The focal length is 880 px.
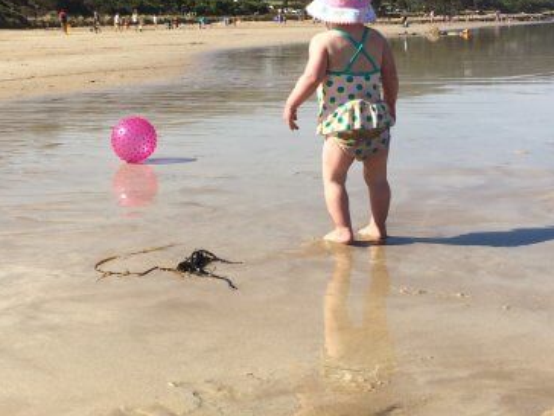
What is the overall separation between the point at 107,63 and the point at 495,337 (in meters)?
22.0

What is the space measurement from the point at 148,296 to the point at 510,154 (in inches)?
196

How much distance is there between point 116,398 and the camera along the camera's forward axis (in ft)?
9.24

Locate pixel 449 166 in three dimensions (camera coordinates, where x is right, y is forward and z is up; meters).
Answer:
(1.42, 7.41, 0.34)

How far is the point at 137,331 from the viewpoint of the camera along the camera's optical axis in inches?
135

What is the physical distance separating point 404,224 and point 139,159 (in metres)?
2.97

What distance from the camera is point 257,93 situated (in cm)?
1478

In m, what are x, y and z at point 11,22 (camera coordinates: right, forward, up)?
(-17.57, 56.79, 12.27)

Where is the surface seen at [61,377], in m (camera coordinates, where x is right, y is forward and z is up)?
(-0.73, 2.97, -0.57)

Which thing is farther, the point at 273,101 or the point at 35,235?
the point at 273,101

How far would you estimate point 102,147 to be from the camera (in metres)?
8.65

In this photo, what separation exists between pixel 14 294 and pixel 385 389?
1.78 m

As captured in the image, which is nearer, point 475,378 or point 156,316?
point 475,378

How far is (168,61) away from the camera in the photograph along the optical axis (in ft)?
83.9

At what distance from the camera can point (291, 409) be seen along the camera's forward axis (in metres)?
2.76

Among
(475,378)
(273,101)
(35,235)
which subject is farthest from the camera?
(273,101)

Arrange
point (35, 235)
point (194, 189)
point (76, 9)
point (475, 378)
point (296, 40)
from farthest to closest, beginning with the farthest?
point (76, 9) → point (296, 40) → point (194, 189) → point (35, 235) → point (475, 378)

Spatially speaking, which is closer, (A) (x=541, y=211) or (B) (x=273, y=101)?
(A) (x=541, y=211)

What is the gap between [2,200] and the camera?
5.95 m

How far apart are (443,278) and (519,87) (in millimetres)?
11952

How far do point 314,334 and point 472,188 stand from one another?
3.38 meters

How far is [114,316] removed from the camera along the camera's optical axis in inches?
142

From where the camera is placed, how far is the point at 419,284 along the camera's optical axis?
13.6 feet
